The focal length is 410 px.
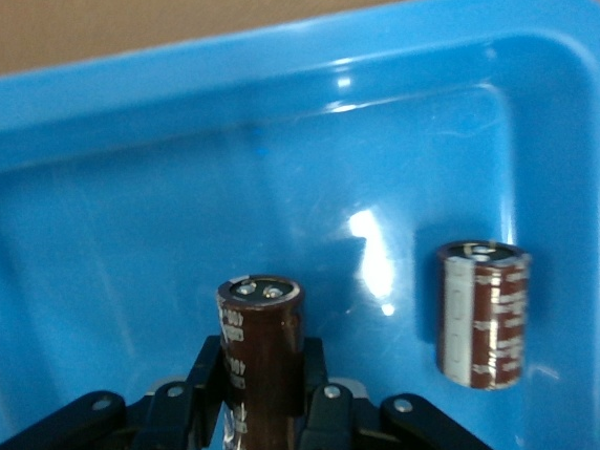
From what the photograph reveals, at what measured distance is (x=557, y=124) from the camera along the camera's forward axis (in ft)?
0.440

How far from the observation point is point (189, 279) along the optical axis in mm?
156

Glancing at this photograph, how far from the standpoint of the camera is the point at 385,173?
0.496 ft

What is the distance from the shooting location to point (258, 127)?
14.4 cm

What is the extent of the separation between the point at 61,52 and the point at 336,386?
144 millimetres

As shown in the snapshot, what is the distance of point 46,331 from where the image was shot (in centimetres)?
15.8

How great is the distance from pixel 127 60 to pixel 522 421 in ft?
0.676

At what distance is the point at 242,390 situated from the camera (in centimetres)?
13.1

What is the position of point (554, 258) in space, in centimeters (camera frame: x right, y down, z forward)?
(9.2, 1.2, 14.8)

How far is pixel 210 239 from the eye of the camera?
0.501ft

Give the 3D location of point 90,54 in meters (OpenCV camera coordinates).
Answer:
(-0.073, -0.059, 0.138)

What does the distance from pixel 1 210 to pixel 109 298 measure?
51 millimetres

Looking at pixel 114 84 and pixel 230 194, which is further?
pixel 230 194

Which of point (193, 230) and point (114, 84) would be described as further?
point (193, 230)

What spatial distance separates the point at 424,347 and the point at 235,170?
10.5 centimetres

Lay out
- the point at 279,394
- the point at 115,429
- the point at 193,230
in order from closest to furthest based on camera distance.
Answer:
1. the point at 115,429
2. the point at 279,394
3. the point at 193,230

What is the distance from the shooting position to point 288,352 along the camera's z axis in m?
0.131

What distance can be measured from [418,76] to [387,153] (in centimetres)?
2.9

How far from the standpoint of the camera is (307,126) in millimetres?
146

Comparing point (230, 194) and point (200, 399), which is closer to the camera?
point (200, 399)

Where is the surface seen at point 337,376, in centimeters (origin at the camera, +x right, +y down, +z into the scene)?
(1.5, 6.3, 16.9)

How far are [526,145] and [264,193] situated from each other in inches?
3.76

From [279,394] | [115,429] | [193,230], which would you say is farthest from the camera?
[193,230]
